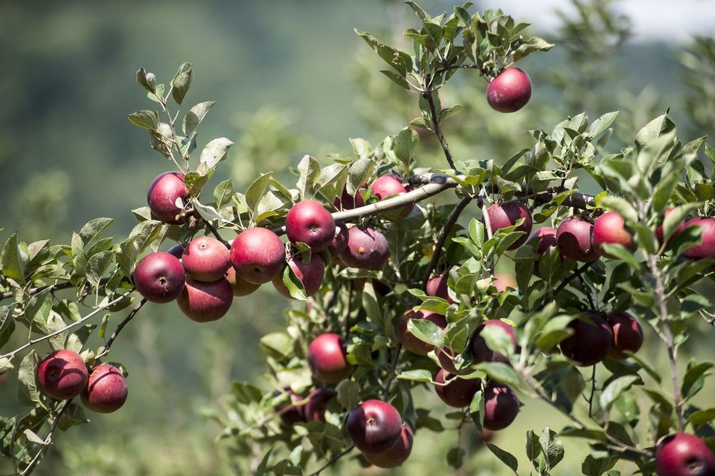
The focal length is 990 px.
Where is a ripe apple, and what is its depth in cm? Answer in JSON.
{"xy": [375, 426], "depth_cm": 132.9}
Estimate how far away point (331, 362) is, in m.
1.484
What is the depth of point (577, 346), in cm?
128.0
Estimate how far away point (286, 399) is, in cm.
161.2
